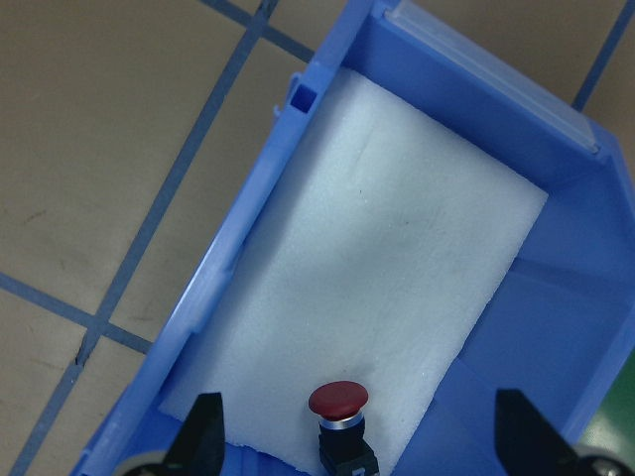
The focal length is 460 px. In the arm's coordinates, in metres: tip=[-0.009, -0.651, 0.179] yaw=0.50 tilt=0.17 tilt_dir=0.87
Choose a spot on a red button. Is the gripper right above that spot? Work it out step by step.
Red button: at (335, 401)
Going straight down, the gripper lands at: (306, 314)
Error right in the image ≈ 0.014 m
Error up in the image ≈ -0.051 m
Image right, in the arm's axes = (cos(yaw), sin(yaw)) = (cos(0.50), sin(0.50)) = (0.878, 0.479)
Image up, in the arm's axes = (-sin(yaw), cos(yaw)) = (-0.479, 0.878)
Move = error right × image right + error up × image up = 0.014 × (0.878, 0.479) + (-0.051) × (-0.479, 0.878) = (0.037, -0.038) m
Target = tip + move = (-0.009, -0.651) + (0.037, -0.038) = (0.028, -0.689) m
Distance to move = √(0.037² + (-0.038)²) = 0.053 m
Lined up (within 0.02 m)? 0.053 ≥ 0.02, so no
